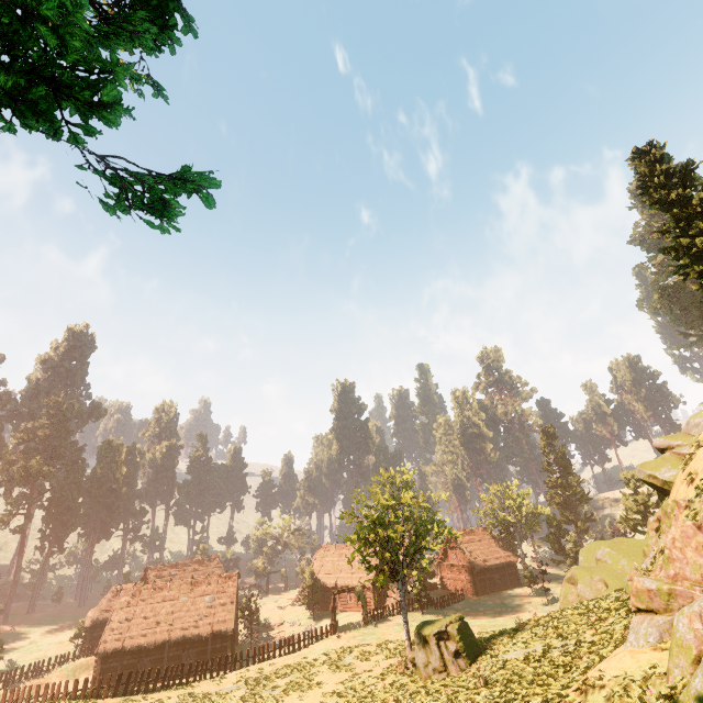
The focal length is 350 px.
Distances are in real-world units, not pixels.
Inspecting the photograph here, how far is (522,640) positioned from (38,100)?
27.2 m

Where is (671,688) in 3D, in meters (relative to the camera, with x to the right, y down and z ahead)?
(6.83, 7.18, 7.50)

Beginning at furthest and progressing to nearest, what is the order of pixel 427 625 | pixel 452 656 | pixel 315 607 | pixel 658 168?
1. pixel 315 607
2. pixel 658 168
3. pixel 427 625
4. pixel 452 656

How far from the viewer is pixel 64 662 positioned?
37.8m

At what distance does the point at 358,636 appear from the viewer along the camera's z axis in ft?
110

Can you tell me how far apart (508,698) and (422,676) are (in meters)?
7.20

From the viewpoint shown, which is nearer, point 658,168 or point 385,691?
point 385,691

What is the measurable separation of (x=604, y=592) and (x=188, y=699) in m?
29.1

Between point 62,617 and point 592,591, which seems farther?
point 62,617

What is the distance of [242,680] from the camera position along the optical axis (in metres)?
26.5

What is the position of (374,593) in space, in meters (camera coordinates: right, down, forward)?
(2.97, 31.98, 46.41)

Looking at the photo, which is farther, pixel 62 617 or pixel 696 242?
pixel 62 617

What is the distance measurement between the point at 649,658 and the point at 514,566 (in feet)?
167

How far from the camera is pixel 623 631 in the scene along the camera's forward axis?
13625 millimetres

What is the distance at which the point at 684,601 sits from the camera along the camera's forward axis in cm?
1043

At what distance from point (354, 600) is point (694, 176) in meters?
55.4

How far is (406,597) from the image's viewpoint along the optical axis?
45156mm

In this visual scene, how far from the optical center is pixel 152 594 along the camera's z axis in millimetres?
38750

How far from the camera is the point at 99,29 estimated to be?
16.1 feet

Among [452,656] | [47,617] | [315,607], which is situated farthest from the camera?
[47,617]

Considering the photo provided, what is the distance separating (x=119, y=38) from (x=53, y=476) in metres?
82.8

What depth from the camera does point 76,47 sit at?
3.70m

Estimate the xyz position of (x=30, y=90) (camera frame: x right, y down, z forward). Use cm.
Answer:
(-346, -281, 379)
